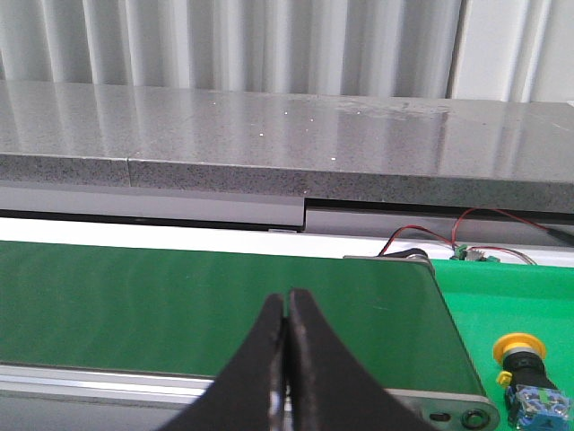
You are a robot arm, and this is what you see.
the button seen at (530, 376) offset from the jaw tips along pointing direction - 0.142 metres.
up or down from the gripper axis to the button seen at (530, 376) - Down.
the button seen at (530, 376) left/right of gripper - Right.
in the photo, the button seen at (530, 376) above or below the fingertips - Below.
